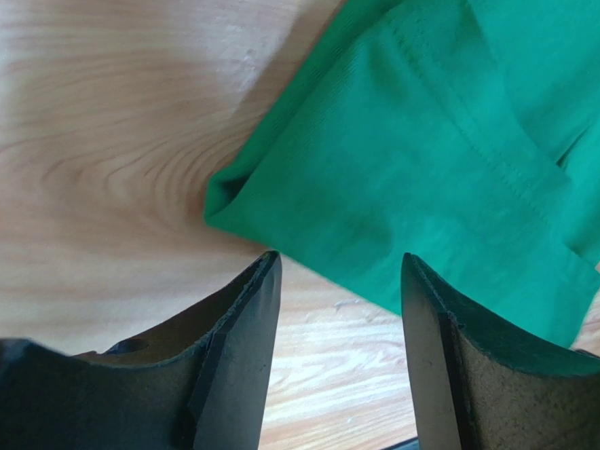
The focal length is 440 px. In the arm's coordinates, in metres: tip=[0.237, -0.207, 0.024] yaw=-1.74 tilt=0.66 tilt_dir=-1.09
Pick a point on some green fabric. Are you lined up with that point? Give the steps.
Green fabric: at (470, 136)
Where the gripper would land, going straight down: (318, 244)
Offset right in the image: about 0.067 m
Offset up in the image: about 0.031 m
Image right, in the arm's axes = (cos(yaw), sin(yaw)) = (cos(-1.74), sin(-1.74)) = (-0.168, -0.986)
Image up, in the arm's axes = (-sin(yaw), cos(yaw)) = (0.986, -0.168)
Move = offset right * image right + offset up * image up = 0.067 * (-0.168, -0.986) + 0.031 * (0.986, -0.168) = (0.019, -0.071) m
New position = tip + move = (0.237, -0.207) + (0.019, -0.071) = (0.256, -0.278) m
Distance to move = sqrt(0.019^2 + (-0.071)^2) = 0.073 m
Lined up (within 0.02 m)? 0.073 >= 0.02, so no
